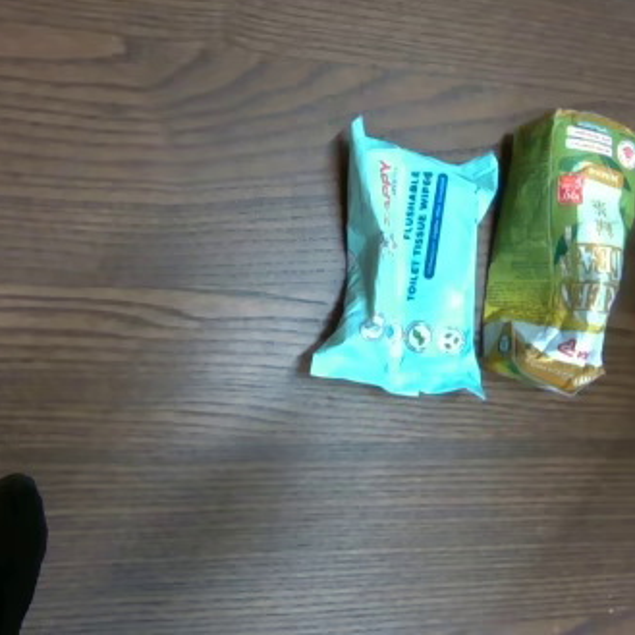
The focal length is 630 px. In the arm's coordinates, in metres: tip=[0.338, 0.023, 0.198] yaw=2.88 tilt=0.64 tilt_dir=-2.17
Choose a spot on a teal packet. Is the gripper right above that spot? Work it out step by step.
Teal packet: at (400, 346)
Going straight down, the gripper lands at: (250, 423)
Offset right in the picture ≈ 0.063 m
Offset up in the picture ≈ 0.035 m
Picture right, in the arm's axes = (cos(yaw), sin(yaw)) = (cos(2.88), sin(2.88)) = (-0.966, 0.259)
Picture up, in the arm's axes = (-sin(yaw), cos(yaw)) = (-0.259, -0.966)
Move = offset right × picture right + offset up × picture up = 0.063 × (-0.966, 0.259) + 0.035 × (-0.259, -0.966) = (-0.070, -0.017) m
Goal = tip + move = (0.338, 0.023) + (-0.070, -0.017) = (0.268, 0.006) m
Length of the move = √((-0.070)² + (-0.017)²) = 0.072 m
Lined up (within 0.02 m)? 0.072 ≥ 0.02, so no
